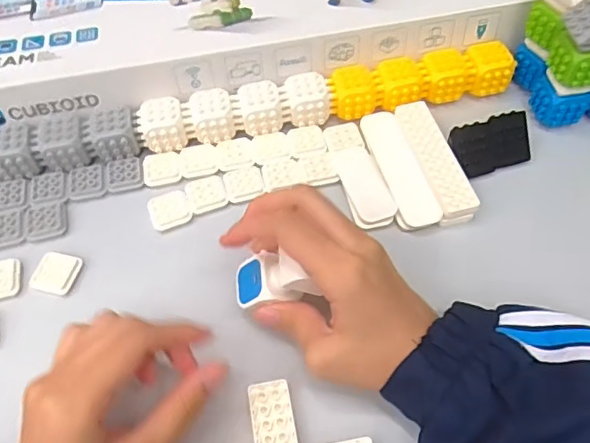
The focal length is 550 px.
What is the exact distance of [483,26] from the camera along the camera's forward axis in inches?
16.96

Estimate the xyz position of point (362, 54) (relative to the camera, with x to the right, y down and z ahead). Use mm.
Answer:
(53, -130, 428)

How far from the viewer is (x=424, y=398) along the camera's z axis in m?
0.277

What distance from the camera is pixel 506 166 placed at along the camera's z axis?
403 mm

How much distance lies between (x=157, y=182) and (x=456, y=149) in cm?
21.9

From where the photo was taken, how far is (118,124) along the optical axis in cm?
40.0

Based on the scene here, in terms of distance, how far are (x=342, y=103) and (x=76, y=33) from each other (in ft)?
0.688

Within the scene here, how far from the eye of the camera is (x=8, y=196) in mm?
399

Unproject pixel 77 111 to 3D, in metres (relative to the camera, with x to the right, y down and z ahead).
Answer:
(-0.163, -0.082, 0.412)

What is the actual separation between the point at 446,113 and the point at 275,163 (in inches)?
5.69

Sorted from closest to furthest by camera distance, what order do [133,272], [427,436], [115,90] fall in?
[427,436] → [133,272] → [115,90]

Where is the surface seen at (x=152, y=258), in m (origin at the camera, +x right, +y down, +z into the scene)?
(-0.097, 0.025, 0.374)

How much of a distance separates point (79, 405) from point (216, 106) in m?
0.236

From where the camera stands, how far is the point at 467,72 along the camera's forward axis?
42.3cm

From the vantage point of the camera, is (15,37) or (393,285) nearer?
(393,285)

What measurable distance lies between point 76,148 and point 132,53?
8.1 centimetres

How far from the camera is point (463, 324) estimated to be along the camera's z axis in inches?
11.65

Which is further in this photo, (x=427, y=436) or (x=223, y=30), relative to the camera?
(x=223, y=30)

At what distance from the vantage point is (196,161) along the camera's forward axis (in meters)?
0.412

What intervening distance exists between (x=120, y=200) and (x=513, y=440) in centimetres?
29.6

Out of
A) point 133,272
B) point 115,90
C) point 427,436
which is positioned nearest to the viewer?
point 427,436

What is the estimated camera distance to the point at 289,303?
1.048 feet
